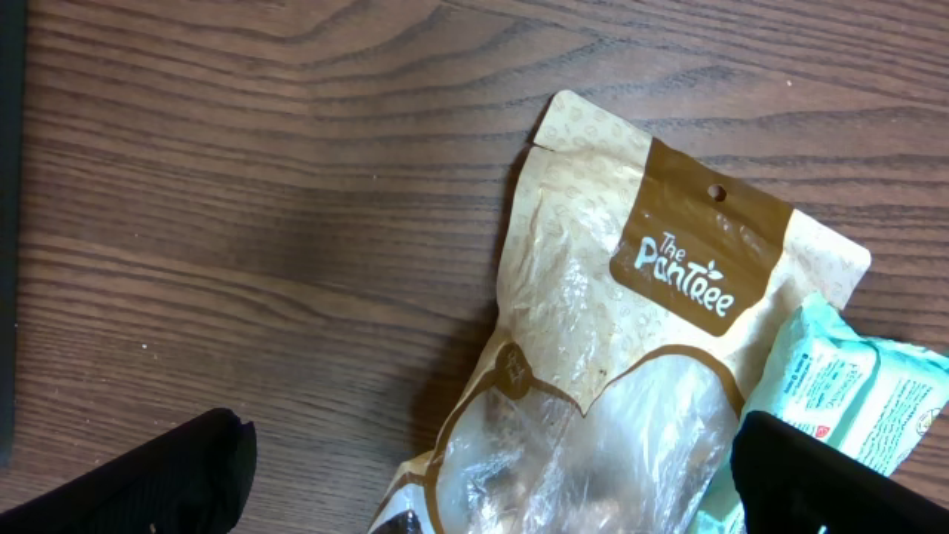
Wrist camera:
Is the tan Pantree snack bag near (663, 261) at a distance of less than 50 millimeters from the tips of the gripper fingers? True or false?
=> False.
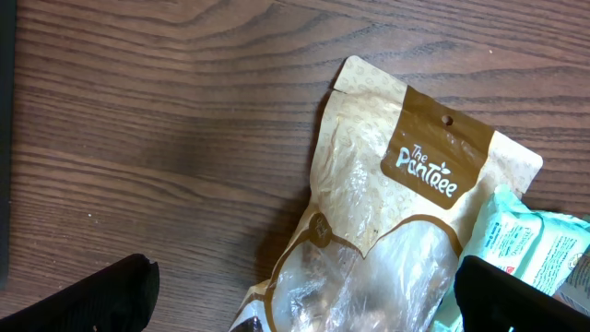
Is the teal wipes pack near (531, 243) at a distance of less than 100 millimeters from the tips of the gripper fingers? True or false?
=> False.
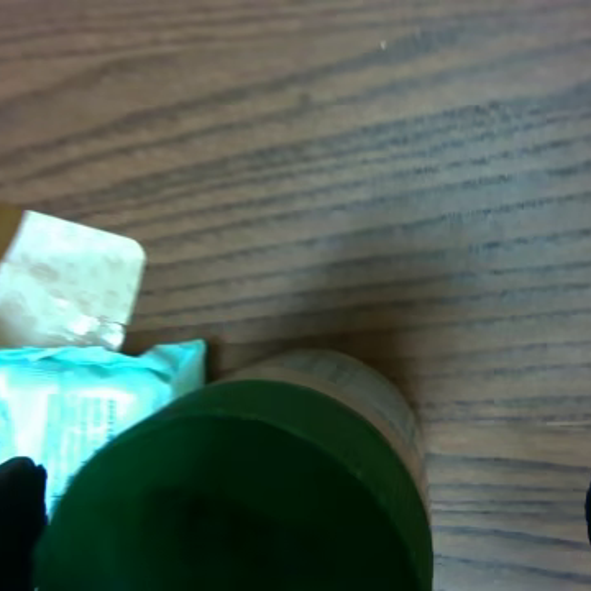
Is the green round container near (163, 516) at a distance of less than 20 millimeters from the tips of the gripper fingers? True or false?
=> False.
